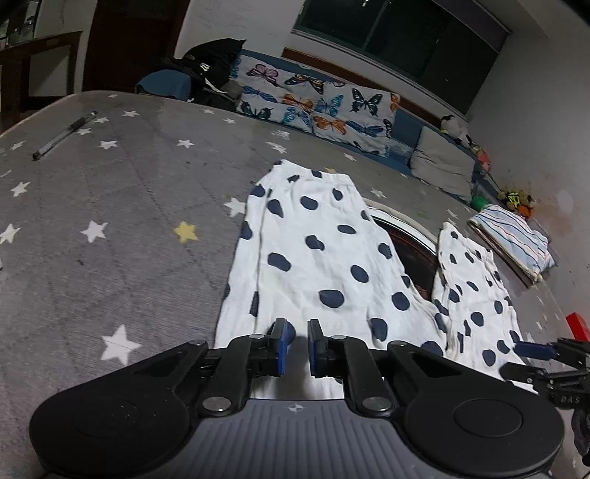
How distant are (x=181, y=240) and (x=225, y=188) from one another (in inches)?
3.51

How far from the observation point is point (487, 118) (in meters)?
2.02

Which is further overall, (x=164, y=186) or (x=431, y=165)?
(x=431, y=165)

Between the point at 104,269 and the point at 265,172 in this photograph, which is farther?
the point at 265,172

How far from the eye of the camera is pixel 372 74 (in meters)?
1.96

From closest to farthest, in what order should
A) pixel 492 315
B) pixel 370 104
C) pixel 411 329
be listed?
pixel 411 329 → pixel 492 315 → pixel 370 104

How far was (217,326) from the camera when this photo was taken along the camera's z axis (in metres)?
0.16

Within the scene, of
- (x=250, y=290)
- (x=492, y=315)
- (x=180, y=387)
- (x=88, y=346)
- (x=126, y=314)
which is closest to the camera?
(x=180, y=387)

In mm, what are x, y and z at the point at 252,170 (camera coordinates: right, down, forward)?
(-52, -104, 306)

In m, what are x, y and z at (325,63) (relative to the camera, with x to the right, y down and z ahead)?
(0.228, -1.572, 1.784)

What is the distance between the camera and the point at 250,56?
138.8 cm

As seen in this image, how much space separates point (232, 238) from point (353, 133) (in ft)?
5.49

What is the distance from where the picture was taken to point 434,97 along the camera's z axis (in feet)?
6.87

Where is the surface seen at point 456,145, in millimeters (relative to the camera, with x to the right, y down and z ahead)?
(1280, -911, 1794)

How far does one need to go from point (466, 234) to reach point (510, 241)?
13.1cm

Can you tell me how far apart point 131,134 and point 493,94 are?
318.8 cm

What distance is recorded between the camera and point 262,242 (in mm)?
216

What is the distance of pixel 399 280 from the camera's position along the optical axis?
0.25 m

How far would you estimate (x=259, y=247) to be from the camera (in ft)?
0.70

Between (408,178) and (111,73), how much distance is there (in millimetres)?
2364

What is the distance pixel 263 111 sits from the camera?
1.41 m

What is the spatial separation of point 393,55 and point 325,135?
1.49m

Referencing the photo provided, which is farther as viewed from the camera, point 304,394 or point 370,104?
point 370,104
